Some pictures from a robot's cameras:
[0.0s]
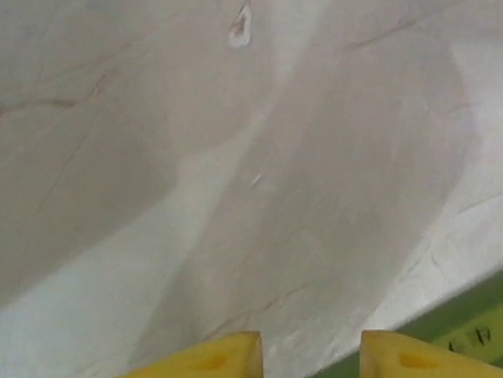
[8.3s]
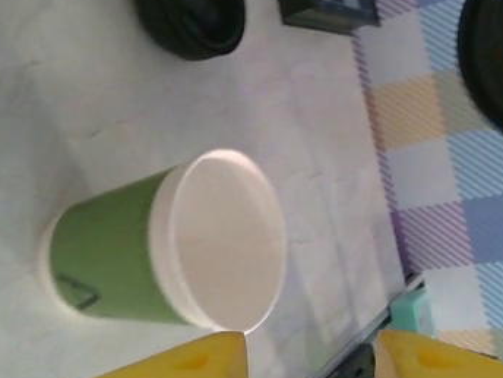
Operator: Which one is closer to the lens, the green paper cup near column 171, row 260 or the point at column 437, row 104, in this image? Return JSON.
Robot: {"value": "green paper cup near column 171, row 260"}
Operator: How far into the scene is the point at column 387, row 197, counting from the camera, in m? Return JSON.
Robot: {"value_m": 0.807}
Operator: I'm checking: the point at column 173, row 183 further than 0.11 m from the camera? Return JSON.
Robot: {"value": true}
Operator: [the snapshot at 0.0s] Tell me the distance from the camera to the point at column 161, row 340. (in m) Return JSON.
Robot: {"value_m": 0.131}
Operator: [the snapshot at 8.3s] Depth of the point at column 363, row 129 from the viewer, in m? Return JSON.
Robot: {"value_m": 0.712}
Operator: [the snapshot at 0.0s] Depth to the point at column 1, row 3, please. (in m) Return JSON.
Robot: {"value_m": 0.090}
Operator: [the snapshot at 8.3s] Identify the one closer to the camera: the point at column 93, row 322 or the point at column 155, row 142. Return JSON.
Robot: {"value": "point at column 93, row 322"}
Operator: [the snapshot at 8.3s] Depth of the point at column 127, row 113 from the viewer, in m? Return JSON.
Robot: {"value_m": 0.388}
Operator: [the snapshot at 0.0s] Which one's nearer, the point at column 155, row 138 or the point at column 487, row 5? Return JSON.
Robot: {"value": "point at column 155, row 138"}
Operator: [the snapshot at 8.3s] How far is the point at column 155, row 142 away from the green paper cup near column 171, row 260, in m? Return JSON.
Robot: {"value_m": 0.171}
